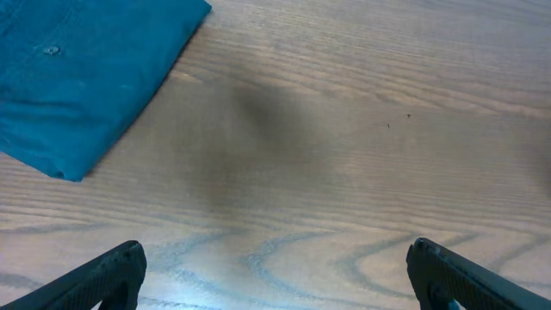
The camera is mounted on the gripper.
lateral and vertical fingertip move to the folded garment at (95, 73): 7.8 inches left / 0.8 inches up
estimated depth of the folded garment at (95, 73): 11.8 inches
